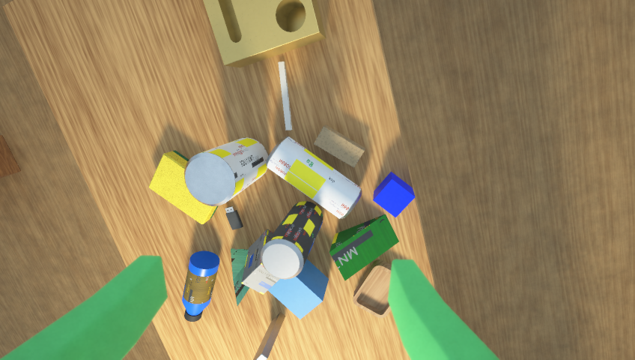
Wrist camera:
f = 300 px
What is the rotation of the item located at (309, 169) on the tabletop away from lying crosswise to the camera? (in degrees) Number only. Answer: 34
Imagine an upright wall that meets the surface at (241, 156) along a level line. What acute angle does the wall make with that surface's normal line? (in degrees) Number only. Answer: 90
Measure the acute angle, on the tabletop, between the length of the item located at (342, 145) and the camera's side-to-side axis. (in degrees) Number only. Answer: 29
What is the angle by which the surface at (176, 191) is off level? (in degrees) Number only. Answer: 0
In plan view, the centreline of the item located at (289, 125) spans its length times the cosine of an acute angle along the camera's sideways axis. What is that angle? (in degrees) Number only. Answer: 85
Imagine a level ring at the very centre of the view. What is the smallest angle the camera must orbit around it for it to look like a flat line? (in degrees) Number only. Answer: 70
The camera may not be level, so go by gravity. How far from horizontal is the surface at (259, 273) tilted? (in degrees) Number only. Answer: 19
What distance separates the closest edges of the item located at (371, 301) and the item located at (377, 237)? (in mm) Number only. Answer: 16
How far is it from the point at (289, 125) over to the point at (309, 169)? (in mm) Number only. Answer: 78
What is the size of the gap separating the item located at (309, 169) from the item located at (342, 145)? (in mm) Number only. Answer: 12
